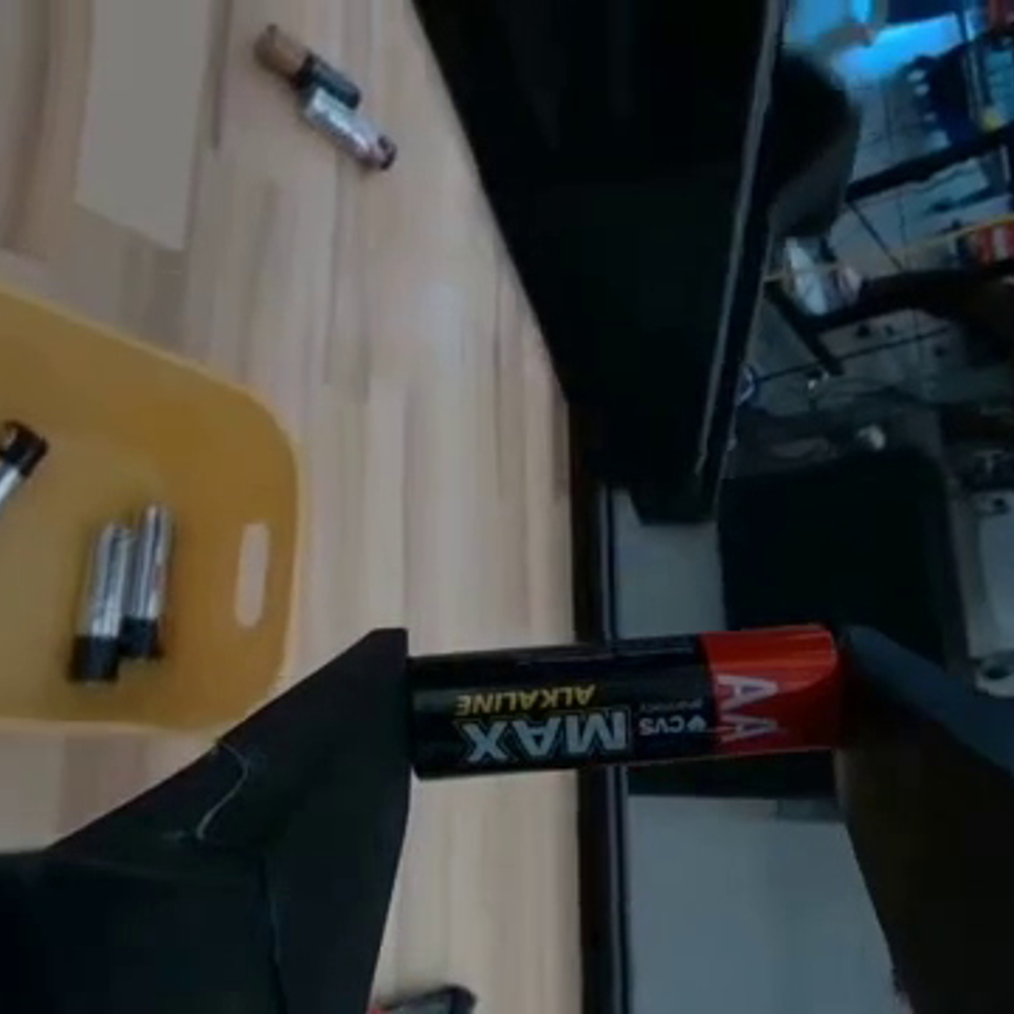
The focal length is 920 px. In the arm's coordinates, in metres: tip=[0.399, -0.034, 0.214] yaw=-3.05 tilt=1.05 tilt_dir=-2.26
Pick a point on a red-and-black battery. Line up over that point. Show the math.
Red-and-black battery: at (714, 694)
Going straight down, the gripper lands at: (611, 671)
Error right in the picture ≈ -0.002 m
Error up in the picture ≈ -0.005 m
Picture right, in the arm's axes = (cos(yaw), sin(yaw)) = (cos(-3.05), sin(-3.05)) = (-0.996, -0.091)
Picture up, in the arm's axes = (-sin(yaw), cos(yaw)) = (0.091, -0.996)
Move = error right × picture right + error up × picture up = -0.002 × (-0.996, -0.091) + (-0.005) × (0.091, -0.996) = (0.002, 0.005) m
New position = tip + move = (0.399, -0.034) + (0.002, 0.005) = (0.401, -0.029) m
Distance to move = √(0.002² + 0.005²) = 0.005 m
Lined up before the move (within 0.02 m)? 0.005 < 0.02, so yes
